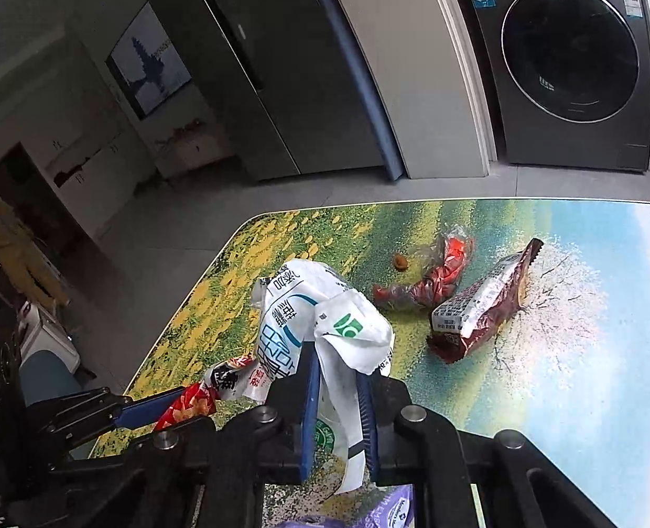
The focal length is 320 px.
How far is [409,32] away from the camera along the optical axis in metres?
0.80

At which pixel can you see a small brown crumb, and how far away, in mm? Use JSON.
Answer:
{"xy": [399, 261], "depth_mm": 277}

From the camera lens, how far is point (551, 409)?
0.457 feet

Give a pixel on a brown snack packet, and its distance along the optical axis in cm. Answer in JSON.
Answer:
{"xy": [483, 308], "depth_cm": 17.4}

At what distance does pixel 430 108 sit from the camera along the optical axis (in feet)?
3.19

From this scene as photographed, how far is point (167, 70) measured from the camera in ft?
6.93

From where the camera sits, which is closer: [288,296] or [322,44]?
[288,296]

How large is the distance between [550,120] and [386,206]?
0.92 m

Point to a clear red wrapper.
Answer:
[431,277]

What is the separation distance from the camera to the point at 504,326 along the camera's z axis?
0.634ft

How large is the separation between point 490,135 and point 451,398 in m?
1.14

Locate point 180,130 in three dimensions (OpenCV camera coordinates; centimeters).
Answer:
(-135.7, -124.9, 261.1)

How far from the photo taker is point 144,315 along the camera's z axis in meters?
1.47

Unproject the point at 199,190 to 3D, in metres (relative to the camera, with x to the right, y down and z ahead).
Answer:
(-1.013, -0.597, 2.432)

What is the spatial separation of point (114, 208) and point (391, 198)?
418.9cm

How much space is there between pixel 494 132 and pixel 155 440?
50.41 inches

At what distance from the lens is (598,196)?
29.44 inches

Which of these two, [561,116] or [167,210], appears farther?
[167,210]

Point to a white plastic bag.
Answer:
[311,318]

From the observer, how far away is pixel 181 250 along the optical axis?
5.819 ft
